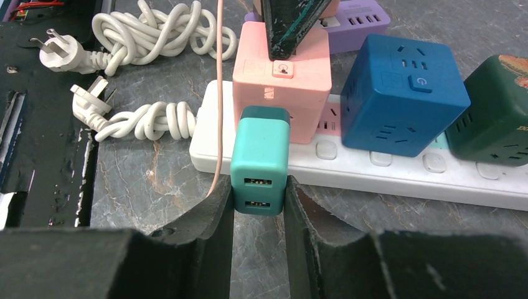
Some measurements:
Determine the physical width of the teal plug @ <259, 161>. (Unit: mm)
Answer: Somewhere near 24mm.
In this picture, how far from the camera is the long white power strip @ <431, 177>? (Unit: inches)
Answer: Around 7.8in.
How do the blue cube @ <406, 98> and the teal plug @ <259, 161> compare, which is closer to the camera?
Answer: Closer: the teal plug
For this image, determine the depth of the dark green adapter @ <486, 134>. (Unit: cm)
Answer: 18.2cm, roughly.
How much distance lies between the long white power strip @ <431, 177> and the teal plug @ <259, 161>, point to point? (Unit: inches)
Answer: I get 5.9in.
